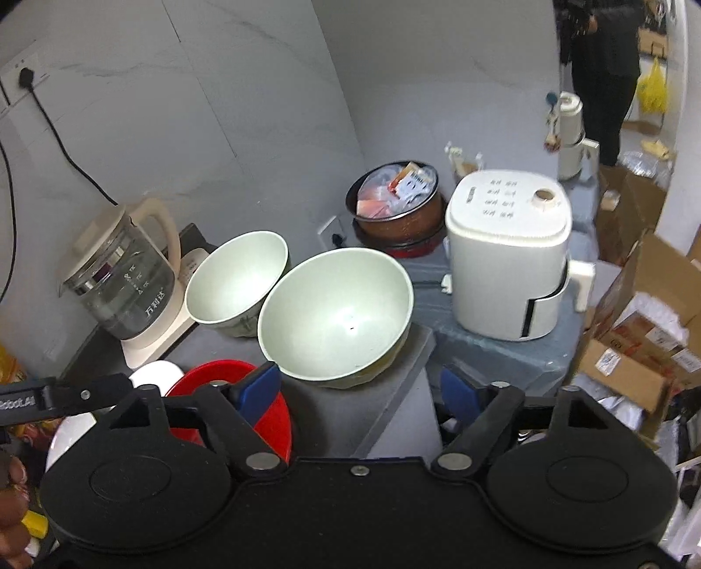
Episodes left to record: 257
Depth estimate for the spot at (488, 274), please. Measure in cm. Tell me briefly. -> Looks like 43.4 cm.
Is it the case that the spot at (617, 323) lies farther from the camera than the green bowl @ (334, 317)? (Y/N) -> Y
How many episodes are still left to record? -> There are 257 episodes left to record.
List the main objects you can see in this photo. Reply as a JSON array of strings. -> ["glass kettle", "pale green bowls", "red bowl", "white air fryer", "round brown container", "cardboard boxes", "black gripper", "power cord", "yellow plastic bag"]
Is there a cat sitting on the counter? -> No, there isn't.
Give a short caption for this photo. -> Gripper facing bowls, kettle and air fryer
